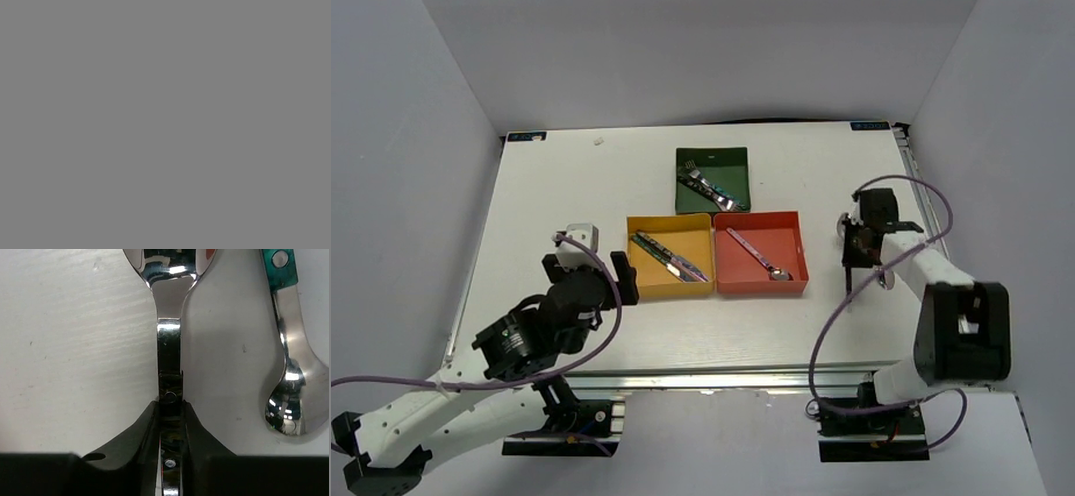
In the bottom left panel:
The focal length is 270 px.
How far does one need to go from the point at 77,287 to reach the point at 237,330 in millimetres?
79

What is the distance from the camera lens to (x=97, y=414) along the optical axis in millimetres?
159

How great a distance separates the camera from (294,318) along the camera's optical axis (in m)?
0.12

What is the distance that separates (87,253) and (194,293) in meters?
0.05

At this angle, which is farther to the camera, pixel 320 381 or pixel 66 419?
pixel 66 419

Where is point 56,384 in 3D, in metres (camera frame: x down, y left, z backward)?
(0.007, 0.060, -0.152)

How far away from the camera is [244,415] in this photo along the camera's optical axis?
0.496 feet

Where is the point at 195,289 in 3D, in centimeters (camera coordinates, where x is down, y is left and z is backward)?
(-3.9, -1.4, -12.3)

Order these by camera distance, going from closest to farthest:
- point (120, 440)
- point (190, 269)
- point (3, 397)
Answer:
point (120, 440), point (190, 269), point (3, 397)

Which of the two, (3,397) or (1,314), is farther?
(3,397)

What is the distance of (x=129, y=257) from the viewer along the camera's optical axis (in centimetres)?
11.1

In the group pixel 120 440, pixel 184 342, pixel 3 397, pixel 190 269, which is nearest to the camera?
pixel 120 440

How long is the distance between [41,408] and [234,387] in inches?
4.43

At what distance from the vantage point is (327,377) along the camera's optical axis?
12.7cm

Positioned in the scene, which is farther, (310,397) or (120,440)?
(310,397)

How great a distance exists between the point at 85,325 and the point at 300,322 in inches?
4.07

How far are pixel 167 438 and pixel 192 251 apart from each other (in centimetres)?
8.9

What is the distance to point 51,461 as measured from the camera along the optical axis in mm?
35

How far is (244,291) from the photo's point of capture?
12.2cm

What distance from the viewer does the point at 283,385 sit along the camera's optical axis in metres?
0.13

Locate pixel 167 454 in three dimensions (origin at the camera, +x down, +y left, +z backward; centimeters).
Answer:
(4.3, -0.2, -14.0)

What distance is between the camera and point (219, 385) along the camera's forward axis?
0.14m
